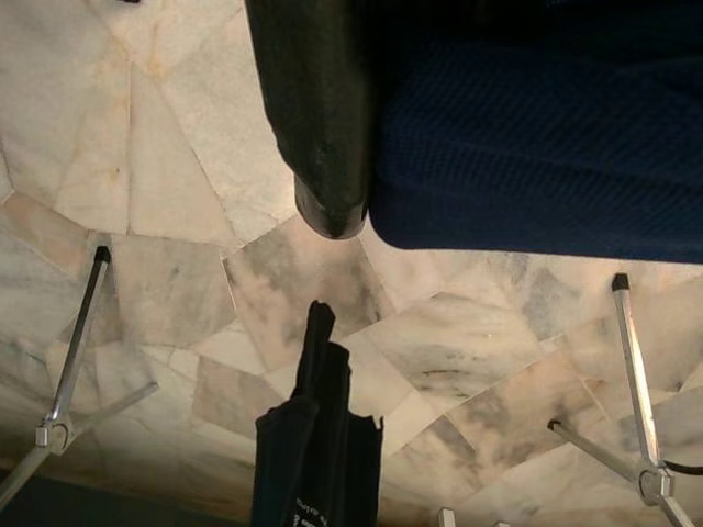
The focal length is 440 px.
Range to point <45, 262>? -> 962 mm, roughly.
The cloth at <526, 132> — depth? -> Its depth is about 56 mm.
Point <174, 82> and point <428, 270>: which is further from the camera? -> Point <428, 270> is the farther one.
